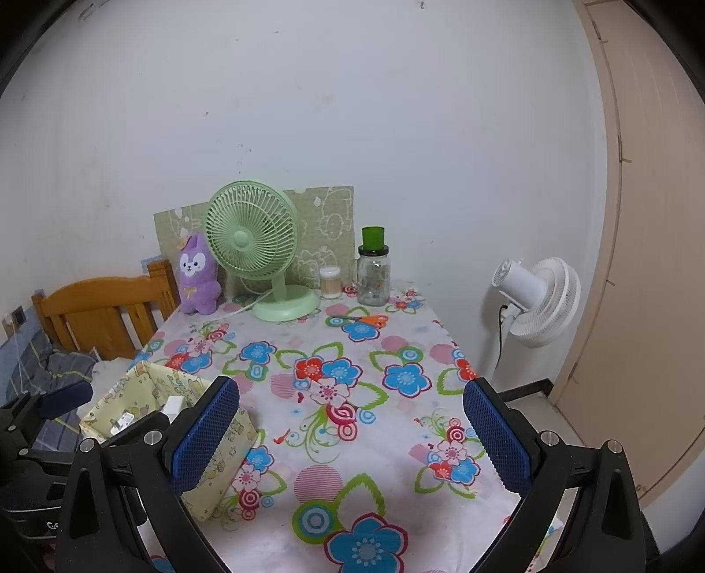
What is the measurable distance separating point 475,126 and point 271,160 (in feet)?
1.917

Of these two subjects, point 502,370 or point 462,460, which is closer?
point 462,460

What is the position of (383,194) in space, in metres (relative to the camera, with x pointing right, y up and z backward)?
(0.090, 0.288, -0.684)

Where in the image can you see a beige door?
(651, 264)

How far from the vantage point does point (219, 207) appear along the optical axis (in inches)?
18.65

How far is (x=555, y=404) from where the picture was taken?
1061 millimetres

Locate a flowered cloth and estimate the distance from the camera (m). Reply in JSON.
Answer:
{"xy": [352, 396], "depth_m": 0.402}

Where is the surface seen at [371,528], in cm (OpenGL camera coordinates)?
(2.3, -24.1, -21.4)

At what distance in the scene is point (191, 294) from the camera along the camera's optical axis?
2.073 feet

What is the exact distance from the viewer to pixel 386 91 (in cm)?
55.2

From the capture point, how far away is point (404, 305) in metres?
0.666

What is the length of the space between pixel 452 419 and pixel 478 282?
605 mm

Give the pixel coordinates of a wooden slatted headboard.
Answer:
(105, 308)

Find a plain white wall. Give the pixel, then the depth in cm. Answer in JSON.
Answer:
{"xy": [352, 110], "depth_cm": 57.3}

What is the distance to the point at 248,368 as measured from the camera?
0.466m

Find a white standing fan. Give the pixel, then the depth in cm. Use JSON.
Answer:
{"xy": [542, 300], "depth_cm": 63.2}

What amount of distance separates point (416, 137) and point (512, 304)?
54.6cm

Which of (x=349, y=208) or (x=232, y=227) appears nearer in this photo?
(x=232, y=227)

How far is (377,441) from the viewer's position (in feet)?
1.063

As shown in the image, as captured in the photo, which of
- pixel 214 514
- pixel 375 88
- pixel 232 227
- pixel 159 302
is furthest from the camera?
pixel 159 302

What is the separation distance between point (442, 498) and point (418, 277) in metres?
0.647

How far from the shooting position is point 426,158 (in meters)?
0.645
